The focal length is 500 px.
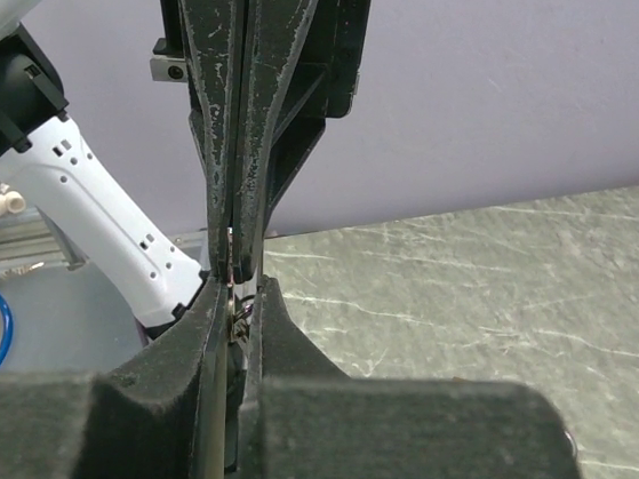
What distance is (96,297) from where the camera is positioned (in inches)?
27.07

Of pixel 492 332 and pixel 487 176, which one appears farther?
pixel 487 176

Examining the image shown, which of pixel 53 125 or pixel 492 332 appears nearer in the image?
pixel 53 125

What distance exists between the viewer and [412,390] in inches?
1.34

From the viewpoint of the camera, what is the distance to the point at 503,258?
659 mm

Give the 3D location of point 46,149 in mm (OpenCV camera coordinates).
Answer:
(-211, -70, 360)

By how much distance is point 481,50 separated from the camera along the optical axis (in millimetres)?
635

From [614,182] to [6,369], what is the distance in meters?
0.893

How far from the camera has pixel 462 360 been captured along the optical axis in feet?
1.802

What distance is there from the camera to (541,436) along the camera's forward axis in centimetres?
3.3

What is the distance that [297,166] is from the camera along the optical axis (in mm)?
178

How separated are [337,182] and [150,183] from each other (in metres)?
0.279

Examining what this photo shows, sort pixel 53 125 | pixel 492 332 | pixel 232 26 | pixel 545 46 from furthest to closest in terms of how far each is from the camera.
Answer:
pixel 545 46
pixel 492 332
pixel 53 125
pixel 232 26

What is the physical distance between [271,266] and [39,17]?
433mm

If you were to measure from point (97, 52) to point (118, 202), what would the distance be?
0.972 ft

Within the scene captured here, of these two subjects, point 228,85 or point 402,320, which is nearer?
point 228,85

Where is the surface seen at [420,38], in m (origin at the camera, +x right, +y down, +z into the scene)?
(0.122, -0.247, 0.617)

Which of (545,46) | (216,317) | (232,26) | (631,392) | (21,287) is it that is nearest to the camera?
(216,317)

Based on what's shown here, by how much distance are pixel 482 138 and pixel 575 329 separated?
0.283 m

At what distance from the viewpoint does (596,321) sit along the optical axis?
1.865 ft

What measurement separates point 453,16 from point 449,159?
0.198 m

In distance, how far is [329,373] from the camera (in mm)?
82

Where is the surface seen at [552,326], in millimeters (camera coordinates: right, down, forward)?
(251, 94, 571)
